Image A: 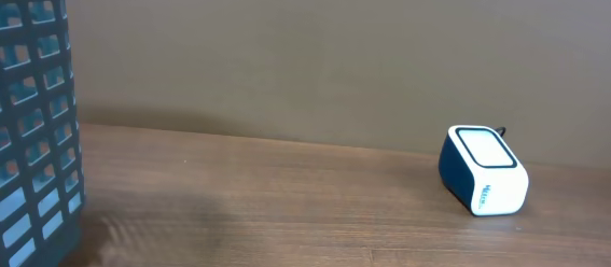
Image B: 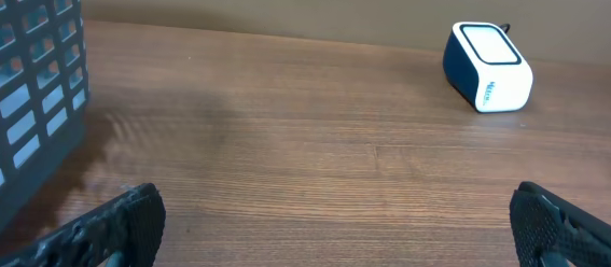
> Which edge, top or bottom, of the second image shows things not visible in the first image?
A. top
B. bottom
B.
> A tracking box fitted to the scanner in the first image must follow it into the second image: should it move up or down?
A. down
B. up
B.
